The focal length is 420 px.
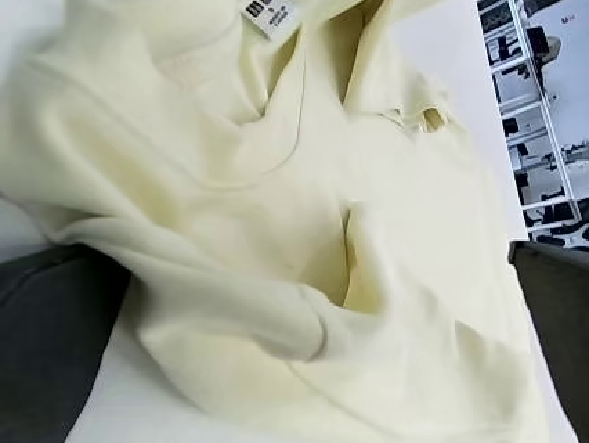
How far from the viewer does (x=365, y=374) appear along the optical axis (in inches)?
5.11

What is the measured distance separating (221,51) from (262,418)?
10.1cm

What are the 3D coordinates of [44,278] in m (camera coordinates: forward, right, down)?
(0.069, -0.039, 0.009)

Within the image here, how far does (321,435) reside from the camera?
0.126 meters

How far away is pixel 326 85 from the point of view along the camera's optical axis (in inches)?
7.73

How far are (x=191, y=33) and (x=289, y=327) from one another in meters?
0.079

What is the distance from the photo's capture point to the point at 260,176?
135 mm

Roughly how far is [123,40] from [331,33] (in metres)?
0.145

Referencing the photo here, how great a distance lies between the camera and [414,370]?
15.3 centimetres

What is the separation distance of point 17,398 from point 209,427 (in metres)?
0.052

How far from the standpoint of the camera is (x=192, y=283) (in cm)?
7.9

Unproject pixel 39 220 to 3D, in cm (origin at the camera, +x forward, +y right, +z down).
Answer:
(9.0, -5.2, 0.0)

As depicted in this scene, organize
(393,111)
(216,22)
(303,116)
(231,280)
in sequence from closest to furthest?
(231,280) → (216,22) → (303,116) → (393,111)

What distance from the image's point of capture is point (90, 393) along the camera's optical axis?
86 mm

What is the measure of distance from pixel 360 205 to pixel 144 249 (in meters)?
0.119

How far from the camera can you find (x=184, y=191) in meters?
0.104

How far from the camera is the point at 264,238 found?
0.433ft

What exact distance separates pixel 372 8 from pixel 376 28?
0.069ft

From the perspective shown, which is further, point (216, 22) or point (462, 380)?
point (462, 380)

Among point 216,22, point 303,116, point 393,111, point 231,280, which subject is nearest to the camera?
point 231,280

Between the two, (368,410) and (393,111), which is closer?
(368,410)

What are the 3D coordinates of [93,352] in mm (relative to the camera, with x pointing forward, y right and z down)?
(82, -38, 25)

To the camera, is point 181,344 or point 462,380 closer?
point 181,344
